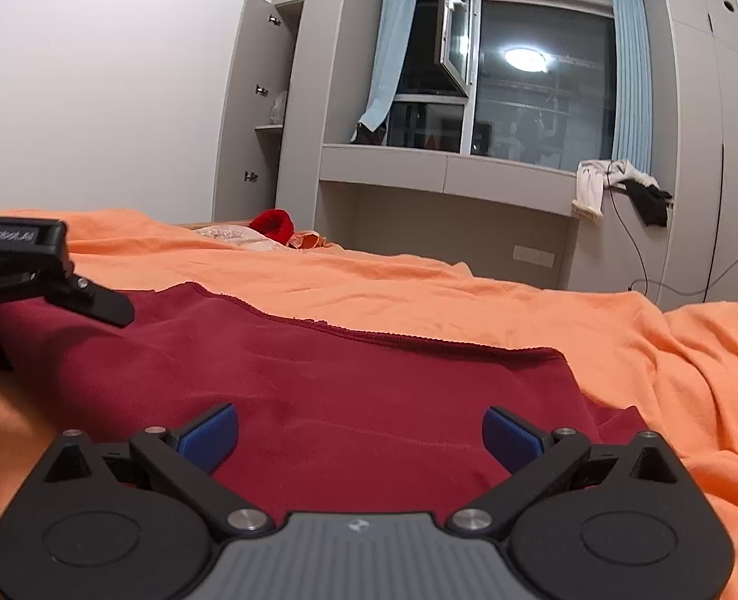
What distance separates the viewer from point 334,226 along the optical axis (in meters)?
2.192

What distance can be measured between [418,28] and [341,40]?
2.411 ft

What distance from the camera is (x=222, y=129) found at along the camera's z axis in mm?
1866

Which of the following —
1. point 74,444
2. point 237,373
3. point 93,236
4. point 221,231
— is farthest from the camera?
point 221,231

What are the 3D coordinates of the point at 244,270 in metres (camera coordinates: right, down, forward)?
(-0.179, -0.044, 0.535)

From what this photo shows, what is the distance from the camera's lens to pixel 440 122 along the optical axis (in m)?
2.293

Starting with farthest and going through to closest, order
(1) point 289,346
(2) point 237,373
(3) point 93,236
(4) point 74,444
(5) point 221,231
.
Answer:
(5) point 221,231 > (3) point 93,236 > (1) point 289,346 > (2) point 237,373 > (4) point 74,444

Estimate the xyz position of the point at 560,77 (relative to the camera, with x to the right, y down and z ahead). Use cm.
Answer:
(125.3, -147.4, 200.0)

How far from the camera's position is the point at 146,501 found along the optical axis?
0.179 ft

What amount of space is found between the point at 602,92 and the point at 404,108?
1366 millimetres

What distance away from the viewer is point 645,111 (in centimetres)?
152.6

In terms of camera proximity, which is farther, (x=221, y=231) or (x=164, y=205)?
(x=164, y=205)

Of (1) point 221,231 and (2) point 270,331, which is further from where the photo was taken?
(1) point 221,231

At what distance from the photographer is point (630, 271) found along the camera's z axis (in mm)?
1390

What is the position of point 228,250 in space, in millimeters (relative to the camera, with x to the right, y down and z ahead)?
(-230, -82, 602)

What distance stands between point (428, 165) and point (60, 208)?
165.4cm

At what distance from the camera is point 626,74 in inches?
60.13

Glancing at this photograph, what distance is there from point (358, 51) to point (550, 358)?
2.259 metres

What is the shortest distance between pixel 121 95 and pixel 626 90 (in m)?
2.554

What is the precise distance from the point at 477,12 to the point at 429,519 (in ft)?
9.241

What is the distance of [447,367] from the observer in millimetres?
284

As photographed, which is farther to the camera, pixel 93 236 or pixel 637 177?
pixel 637 177

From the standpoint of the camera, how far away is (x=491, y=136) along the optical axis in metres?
2.245
